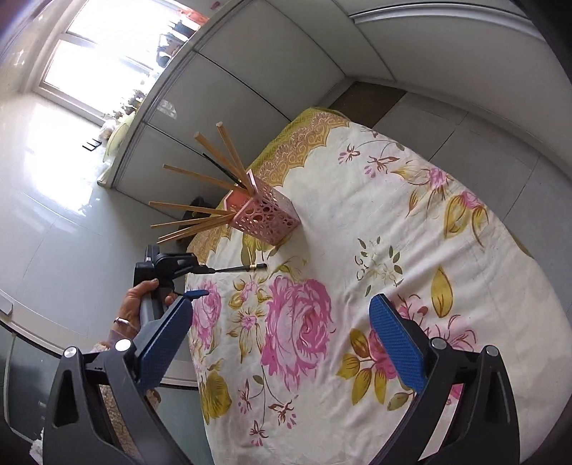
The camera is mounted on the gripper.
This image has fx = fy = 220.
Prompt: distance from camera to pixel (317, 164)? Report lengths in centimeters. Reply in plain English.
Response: The estimated depth of pixel (317, 164) from the camera is 39.6 centimeters.

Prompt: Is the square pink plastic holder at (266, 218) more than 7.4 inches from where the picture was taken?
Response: yes

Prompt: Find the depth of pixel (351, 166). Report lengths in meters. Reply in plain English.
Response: From the lens, pixel (351, 166) is about 0.332 meters away.

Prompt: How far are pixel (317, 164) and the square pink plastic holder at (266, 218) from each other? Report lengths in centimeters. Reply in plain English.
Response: Measured in 3D, the distance from pixel (317, 164) to the square pink plastic holder at (266, 218) is 14.9 centimeters.

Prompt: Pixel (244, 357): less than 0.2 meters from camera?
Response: no

